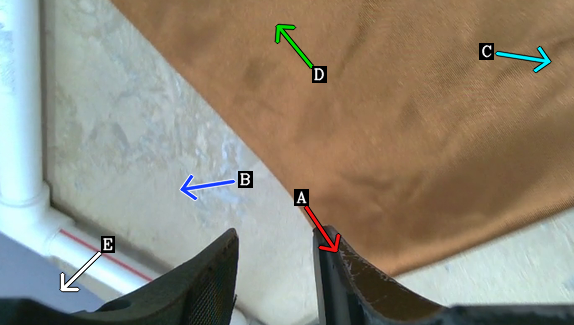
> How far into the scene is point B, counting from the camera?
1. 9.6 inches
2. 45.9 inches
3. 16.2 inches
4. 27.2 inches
1. 9.6 inches
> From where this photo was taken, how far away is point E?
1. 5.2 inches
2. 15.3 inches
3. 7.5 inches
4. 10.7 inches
2. 15.3 inches
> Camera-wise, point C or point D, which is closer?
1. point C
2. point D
1. point C
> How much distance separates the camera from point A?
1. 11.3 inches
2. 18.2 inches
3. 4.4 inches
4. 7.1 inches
3. 4.4 inches
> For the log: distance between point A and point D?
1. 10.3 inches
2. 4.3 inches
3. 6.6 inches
2. 4.3 inches
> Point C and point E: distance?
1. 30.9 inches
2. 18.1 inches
2. 18.1 inches
